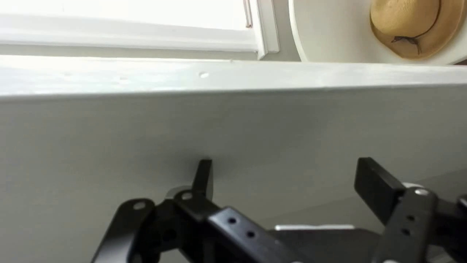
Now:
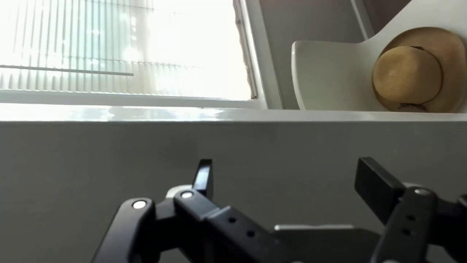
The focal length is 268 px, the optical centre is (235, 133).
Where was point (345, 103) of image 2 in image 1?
[340, 34]
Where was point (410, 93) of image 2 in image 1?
[405, 25]
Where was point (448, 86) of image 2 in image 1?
[444, 18]
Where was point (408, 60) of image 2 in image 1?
out of view
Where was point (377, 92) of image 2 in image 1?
[372, 24]
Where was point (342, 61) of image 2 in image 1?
out of view
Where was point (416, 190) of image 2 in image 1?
on the gripper
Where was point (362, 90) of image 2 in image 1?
[359, 21]
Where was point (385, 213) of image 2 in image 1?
on the gripper
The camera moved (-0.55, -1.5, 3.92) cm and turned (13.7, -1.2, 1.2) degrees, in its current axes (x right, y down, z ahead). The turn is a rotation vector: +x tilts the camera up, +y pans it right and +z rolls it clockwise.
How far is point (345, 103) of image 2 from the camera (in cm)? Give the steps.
In image 1: (340, 34)
Lens distortion: small
Without the rotation = (340, 34) rotated by (-13.7, 1.2, -1.2) degrees = (339, 100)
Shift in x = 339 - 345 = -6 px, too small to triangulate
Depth ~ 89.3 cm
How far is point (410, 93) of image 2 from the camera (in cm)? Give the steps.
In image 1: (405, 25)
Lens distortion: small
Without the rotation = (405, 25) rotated by (-13.7, 1.2, -1.2) degrees = (400, 90)
Shift in x = 400 - 410 = -10 px
Pixels from centre = 400 - 235 = 165 px
Depth = (focal length * move right - pixels from centre * move ahead) / shift = (268 * (-0.55) - 165 * 3.92) / (-10) = (-147.4 - 646.8) / (-10) = -794.2 / (-10) = 79.4 cm
